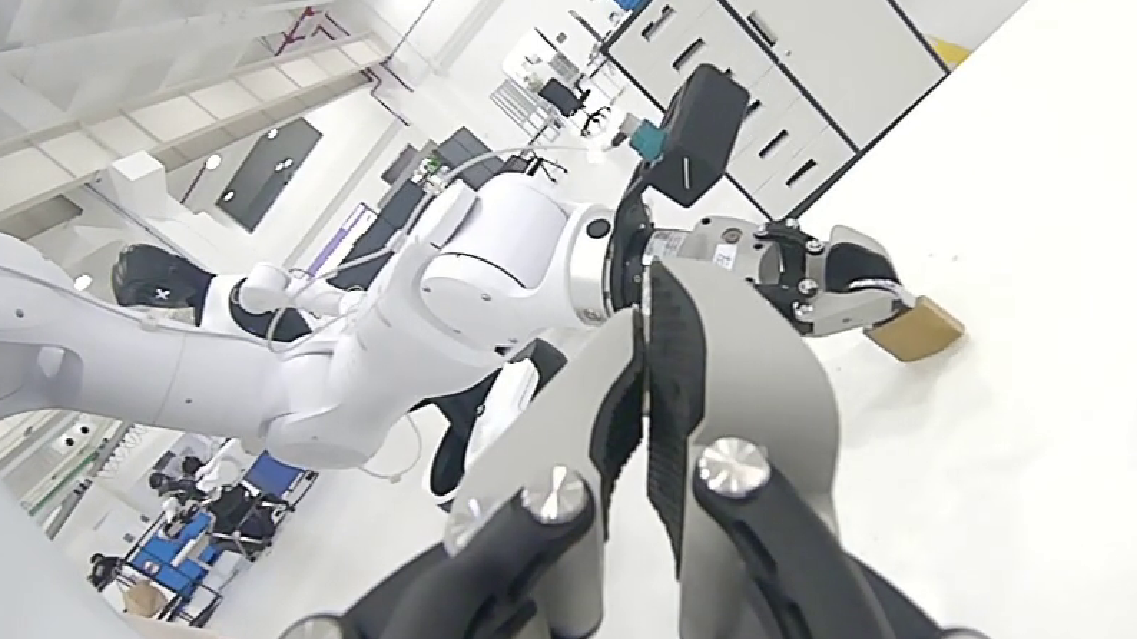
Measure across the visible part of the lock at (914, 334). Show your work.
Actual size ≈ 3.8 cm
Edges: (887, 352), (948, 313)
Apparent size = √((948 - 887)² + (352 - 313)²) = 72 px
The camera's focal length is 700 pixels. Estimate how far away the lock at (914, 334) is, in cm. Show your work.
Distance from the camera = focal length · actual size / apparent size = 700 · 3.8 / 72 = 36.9 cm
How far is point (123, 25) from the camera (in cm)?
427.0
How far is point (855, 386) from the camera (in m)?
0.424
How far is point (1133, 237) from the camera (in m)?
0.326
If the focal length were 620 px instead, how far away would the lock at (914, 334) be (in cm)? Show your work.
Distance from the camera = focal length · actual size / apparent size = 620 · 3.8 / 72 = 32.7 cm
